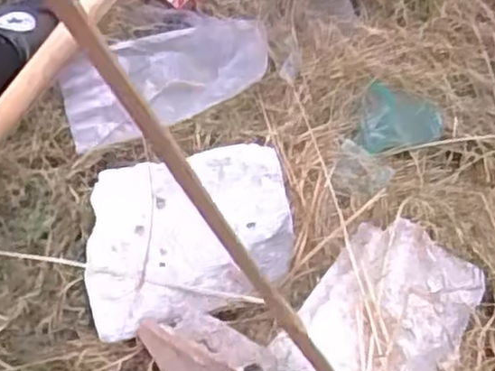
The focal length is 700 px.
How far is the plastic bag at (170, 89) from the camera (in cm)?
72.0
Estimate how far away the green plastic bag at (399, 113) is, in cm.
74.4
